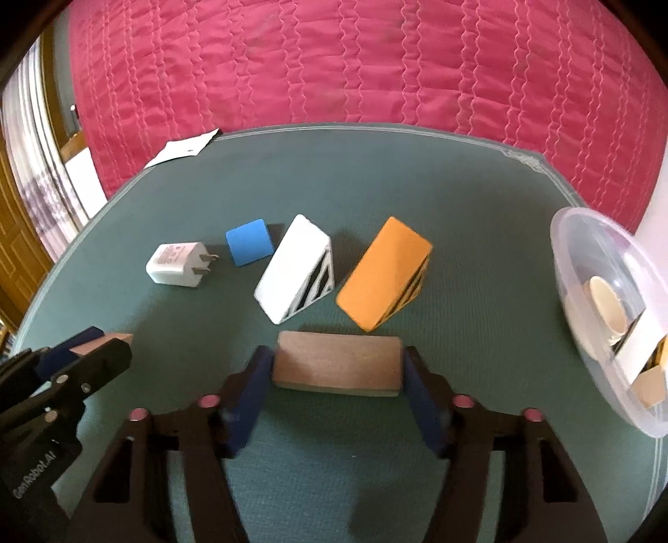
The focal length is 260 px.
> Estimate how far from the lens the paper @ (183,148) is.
around 38.7 cm
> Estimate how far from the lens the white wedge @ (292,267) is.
around 13.8 cm
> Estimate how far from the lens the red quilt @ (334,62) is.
around 31.4 cm
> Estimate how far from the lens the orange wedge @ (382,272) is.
around 13.3 cm
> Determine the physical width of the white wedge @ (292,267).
around 4.0 cm
